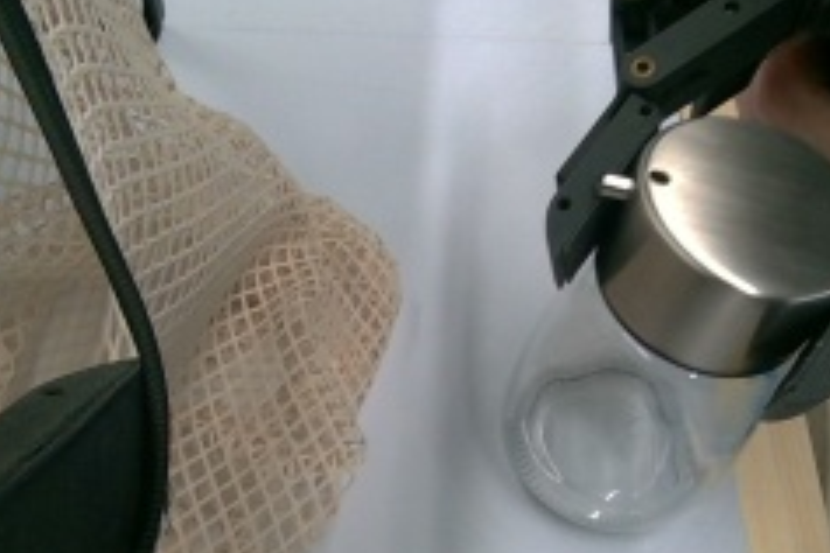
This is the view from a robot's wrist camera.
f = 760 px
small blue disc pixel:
Not in this picture.
brushed steel lid (x, y):
737,246
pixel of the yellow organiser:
No yellow organiser in this image.
